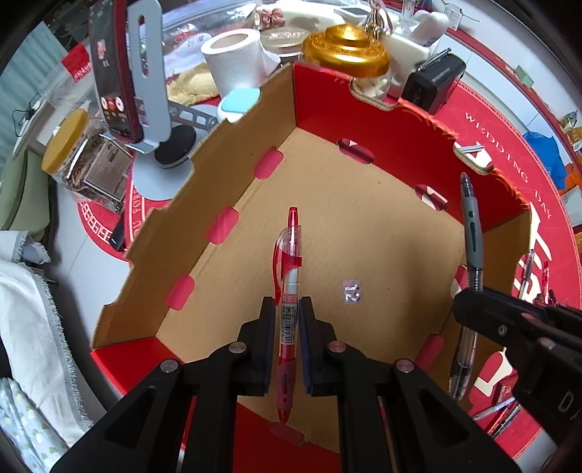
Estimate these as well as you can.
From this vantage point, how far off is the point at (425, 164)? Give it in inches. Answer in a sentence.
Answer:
From where the picture was taken, the point at (425, 164) is about 6.6 in away.
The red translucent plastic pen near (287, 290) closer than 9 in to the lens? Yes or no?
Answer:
Yes.
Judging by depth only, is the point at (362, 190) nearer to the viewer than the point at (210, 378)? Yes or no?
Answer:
No.
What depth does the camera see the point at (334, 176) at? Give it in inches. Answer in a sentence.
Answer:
The point at (334, 176) appears at a camera distance of 8.3 in.
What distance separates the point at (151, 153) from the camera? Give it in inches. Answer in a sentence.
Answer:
The depth of the point at (151, 153) is 9.5 in.
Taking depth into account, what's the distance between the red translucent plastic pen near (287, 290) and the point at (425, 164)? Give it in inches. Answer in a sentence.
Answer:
In the real scene, the red translucent plastic pen near (287, 290) and the point at (425, 164) are separated by 6.6 in, point to point.
